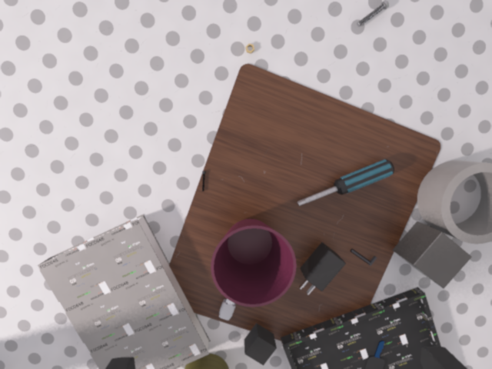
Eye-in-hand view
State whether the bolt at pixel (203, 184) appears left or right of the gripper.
left
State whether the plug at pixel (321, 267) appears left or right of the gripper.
right
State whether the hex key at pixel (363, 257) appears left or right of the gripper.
right
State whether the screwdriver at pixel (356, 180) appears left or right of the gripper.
right
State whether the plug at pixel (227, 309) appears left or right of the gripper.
left
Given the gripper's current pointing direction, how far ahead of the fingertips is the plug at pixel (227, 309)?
279 millimetres
